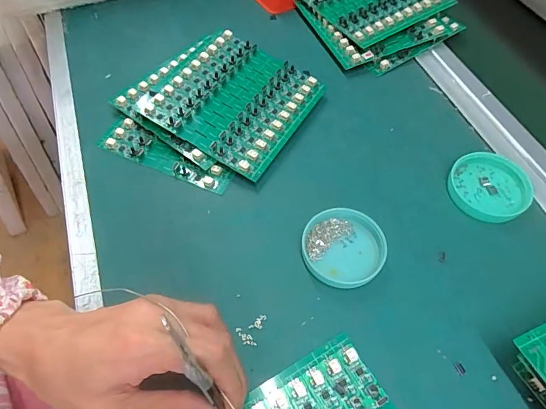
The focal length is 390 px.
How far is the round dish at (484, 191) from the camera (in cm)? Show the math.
Endpoints: (447, 187), (532, 187)
Real span ≈ 7.6 cm
Span in the image = 532 - 447 = 85 px
Depth = focal length × real span / span in the image = 390 × 7.6 / 85 = 34.9 cm
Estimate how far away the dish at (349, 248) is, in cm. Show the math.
Endpoints: (301, 248), (387, 248)
Real span ≈ 6.8 cm
Span in the image = 387 - 301 = 86 px
Depth = focal length × real span / span in the image = 390 × 6.8 / 86 = 30.8 cm
